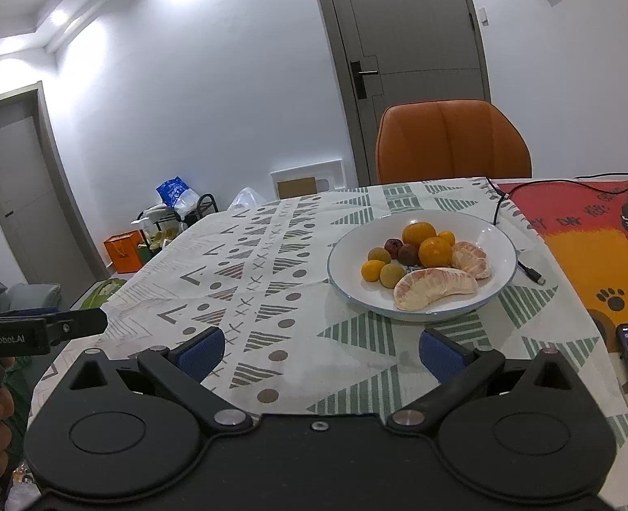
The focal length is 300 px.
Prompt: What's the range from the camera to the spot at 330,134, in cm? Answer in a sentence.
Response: From the viewpoint of this photo, the spot at 330,134 is 171.8 cm away.

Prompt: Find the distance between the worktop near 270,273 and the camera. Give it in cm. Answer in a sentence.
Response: The distance between the camera and the worktop near 270,273 comes out to 41.5 cm.

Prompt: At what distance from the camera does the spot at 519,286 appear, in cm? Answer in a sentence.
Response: The distance between the lens and the spot at 519,286 is 27.3 cm.

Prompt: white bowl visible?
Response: Yes.

